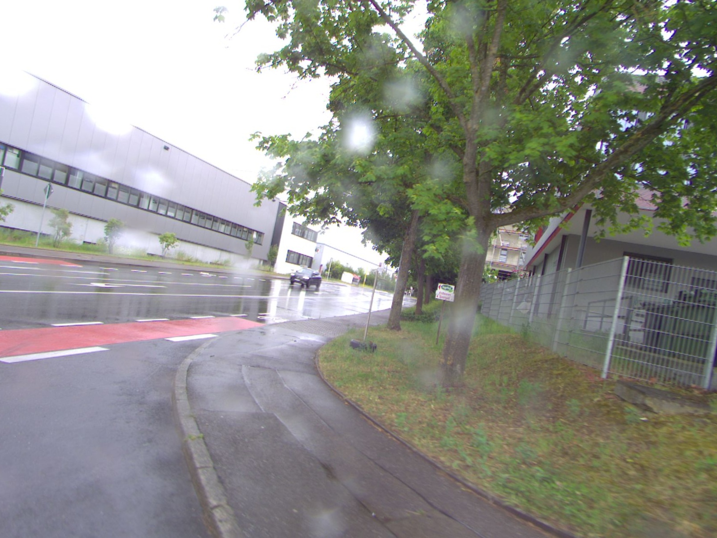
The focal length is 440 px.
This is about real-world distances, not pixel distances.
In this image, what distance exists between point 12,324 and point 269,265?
48306 mm

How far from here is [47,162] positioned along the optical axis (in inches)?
1267

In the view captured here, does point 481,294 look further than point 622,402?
Yes

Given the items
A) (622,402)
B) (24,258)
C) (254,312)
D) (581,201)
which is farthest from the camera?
(24,258)

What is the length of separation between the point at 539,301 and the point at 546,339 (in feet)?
4.58

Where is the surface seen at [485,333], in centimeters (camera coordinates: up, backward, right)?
(-168, -1194, 341)

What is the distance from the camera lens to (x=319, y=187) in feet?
22.5

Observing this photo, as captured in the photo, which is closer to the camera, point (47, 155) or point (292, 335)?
point (292, 335)

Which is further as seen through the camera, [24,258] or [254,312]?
[24,258]

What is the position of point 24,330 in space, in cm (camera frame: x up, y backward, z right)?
(-94, -690, -536)

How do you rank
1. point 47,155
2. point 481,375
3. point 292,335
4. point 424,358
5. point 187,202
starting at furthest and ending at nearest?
point 187,202 > point 47,155 > point 292,335 > point 424,358 > point 481,375

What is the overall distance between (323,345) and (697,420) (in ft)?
23.4

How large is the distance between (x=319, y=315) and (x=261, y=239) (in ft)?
111

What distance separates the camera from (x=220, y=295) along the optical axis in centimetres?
1872

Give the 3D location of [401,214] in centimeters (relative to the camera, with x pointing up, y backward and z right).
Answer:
(188, -1581, 152)

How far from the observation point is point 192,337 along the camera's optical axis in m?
8.96

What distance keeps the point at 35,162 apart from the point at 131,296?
89.9ft

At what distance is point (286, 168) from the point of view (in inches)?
240

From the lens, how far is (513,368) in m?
7.60

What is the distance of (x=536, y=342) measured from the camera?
905cm

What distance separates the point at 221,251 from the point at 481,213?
139ft

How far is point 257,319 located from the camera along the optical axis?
45.2 ft

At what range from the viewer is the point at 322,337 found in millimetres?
11662
